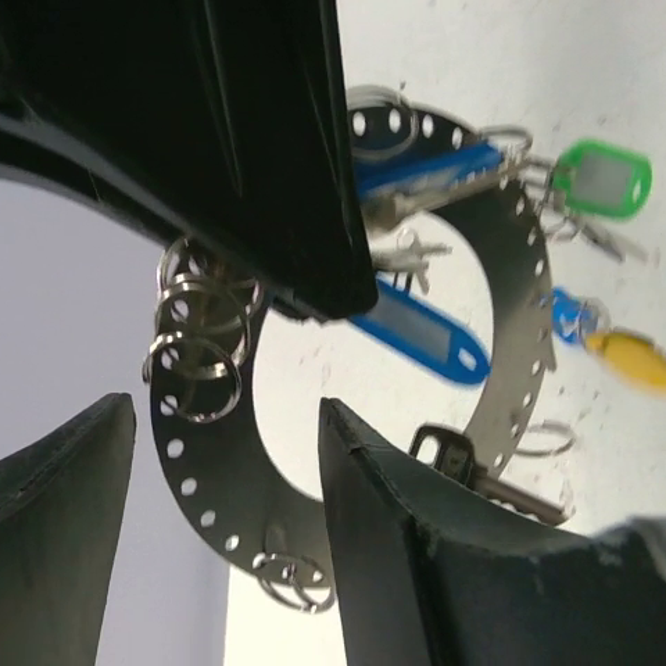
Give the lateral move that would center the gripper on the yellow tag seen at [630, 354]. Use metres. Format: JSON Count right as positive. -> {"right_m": 0.218}
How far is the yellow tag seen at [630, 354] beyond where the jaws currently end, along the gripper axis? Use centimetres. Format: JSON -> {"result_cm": 12.4}
